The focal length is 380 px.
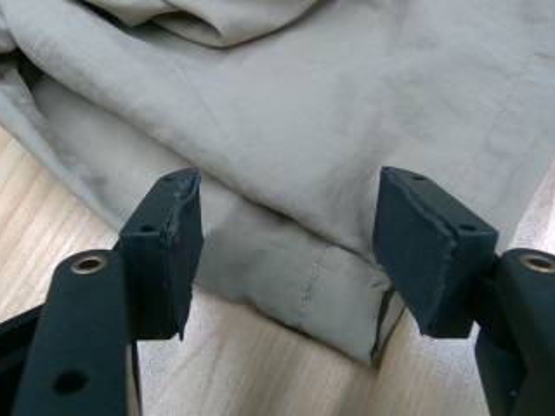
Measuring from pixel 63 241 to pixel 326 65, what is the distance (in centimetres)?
10.7

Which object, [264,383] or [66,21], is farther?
[66,21]

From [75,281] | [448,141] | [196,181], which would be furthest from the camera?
[448,141]

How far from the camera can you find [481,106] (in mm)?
116

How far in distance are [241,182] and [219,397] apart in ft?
0.187

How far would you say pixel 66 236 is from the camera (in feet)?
0.401

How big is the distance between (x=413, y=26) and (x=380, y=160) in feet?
0.186

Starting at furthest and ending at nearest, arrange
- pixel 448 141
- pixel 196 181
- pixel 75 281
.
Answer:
pixel 448 141 → pixel 196 181 → pixel 75 281

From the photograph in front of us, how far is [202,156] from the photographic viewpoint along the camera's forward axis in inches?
4.27

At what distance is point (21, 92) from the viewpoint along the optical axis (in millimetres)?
121

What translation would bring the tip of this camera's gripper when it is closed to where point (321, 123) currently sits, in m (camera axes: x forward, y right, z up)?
(0.005, 0.008, 0.028)

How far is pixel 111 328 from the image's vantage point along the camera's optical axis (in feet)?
0.169

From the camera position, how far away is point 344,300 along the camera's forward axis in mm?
94

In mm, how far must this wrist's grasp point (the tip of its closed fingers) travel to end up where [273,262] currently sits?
19

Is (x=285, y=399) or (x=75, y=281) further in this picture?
(x=285, y=399)

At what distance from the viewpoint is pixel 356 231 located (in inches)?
3.95

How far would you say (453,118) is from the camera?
0.115 meters

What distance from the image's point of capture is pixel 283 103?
0.123m

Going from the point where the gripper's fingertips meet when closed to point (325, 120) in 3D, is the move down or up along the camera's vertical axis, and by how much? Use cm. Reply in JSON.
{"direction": "up", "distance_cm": 2.9}

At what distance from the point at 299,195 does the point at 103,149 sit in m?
0.068

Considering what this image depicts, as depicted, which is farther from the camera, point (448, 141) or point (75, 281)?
point (448, 141)

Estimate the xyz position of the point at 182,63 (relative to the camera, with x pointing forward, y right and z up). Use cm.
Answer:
(13.2, -3.4, 5.2)

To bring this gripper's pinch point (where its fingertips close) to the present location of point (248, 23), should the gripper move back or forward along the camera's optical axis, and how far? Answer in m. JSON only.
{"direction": "forward", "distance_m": 0.023}

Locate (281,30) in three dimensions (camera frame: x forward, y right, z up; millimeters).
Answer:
(141, 2, 67)

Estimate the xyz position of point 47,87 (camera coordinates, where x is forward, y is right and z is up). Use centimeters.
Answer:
(13.8, -8.6, 4.5)

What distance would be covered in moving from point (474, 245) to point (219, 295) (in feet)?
0.210
